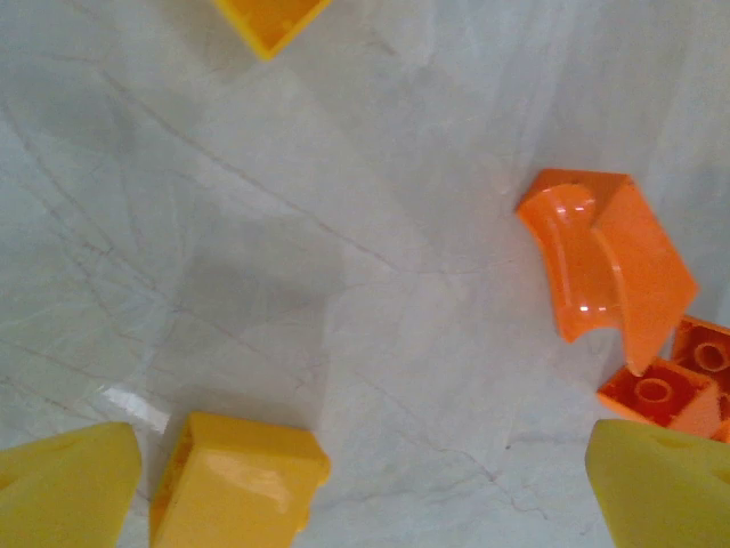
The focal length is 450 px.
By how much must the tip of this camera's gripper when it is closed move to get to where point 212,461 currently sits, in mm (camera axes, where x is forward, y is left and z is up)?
(17, 37, -11)

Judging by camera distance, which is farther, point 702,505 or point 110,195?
point 110,195

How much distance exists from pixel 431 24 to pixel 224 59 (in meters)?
0.057

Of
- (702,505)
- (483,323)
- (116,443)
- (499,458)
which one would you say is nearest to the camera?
(702,505)

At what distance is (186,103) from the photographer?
10.1 centimetres

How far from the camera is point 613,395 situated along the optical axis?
19.7 centimetres

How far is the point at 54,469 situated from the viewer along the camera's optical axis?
7.0 cm

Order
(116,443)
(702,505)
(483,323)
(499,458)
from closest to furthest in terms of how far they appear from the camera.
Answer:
(702,505)
(116,443)
(483,323)
(499,458)

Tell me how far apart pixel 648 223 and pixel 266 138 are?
0.114 metres

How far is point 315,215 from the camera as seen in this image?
0.121m

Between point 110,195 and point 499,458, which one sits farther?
point 499,458

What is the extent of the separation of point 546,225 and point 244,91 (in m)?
0.103

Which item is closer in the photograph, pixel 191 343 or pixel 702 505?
pixel 702 505

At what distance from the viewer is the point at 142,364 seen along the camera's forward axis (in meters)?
0.112

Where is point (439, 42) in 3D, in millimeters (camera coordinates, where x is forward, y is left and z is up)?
(123, -23, 65)

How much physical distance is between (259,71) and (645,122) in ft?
0.479

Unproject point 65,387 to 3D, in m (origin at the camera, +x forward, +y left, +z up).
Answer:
(0.105, 0.070, -0.027)

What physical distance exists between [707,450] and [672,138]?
0.148 meters

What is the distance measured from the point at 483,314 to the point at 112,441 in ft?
0.386

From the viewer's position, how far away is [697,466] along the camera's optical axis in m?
0.069

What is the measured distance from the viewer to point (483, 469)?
179 mm

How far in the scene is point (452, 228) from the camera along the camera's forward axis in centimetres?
14.2

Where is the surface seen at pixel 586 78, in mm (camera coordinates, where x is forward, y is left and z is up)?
(150, -77, 67)

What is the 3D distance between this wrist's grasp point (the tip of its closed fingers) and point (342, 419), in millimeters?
51

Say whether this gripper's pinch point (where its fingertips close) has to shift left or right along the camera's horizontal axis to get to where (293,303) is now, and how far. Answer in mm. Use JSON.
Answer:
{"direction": "left", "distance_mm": 19}

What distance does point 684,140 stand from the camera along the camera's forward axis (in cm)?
18.0

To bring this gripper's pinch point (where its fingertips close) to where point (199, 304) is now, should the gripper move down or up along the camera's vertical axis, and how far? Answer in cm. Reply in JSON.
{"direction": "up", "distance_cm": 2.8}
